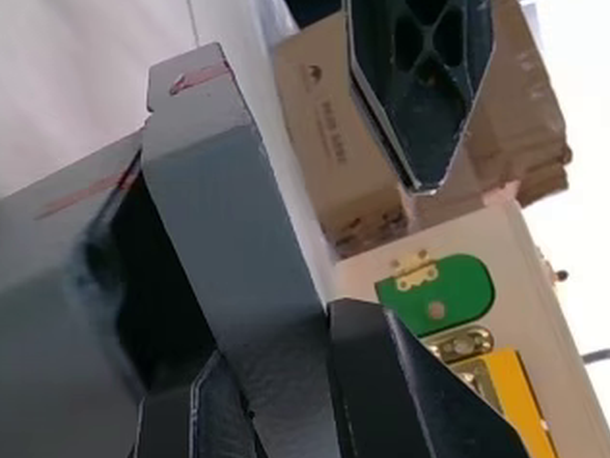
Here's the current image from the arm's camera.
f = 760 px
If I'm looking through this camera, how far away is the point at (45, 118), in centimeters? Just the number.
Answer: 17.7
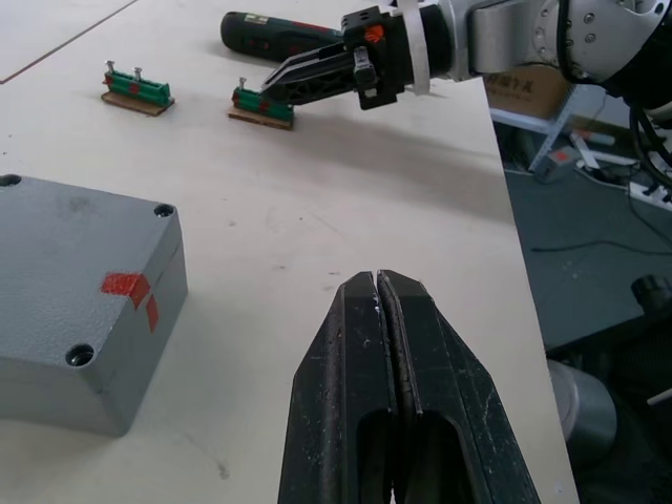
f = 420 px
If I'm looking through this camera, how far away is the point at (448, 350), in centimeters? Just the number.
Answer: 6.9
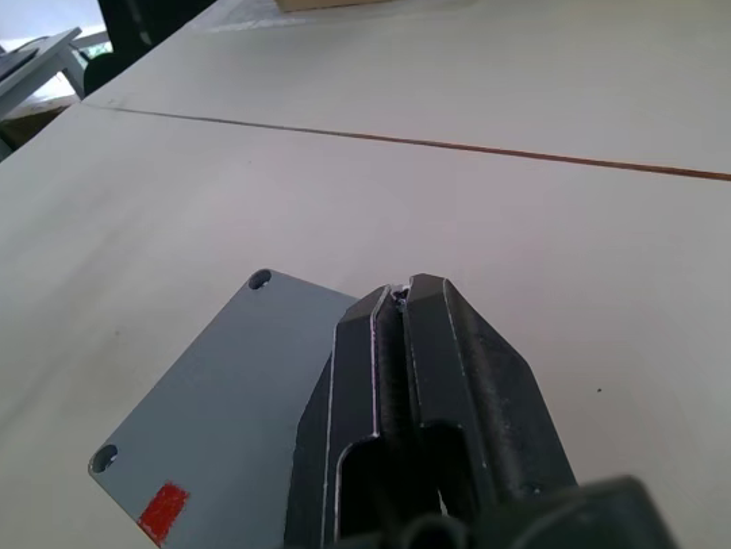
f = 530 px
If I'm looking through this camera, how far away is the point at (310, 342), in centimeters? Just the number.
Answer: 12.7
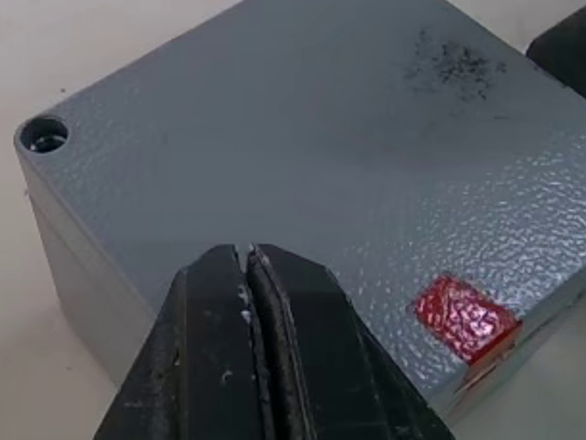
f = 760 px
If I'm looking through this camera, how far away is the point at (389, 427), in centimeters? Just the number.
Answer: 6.6
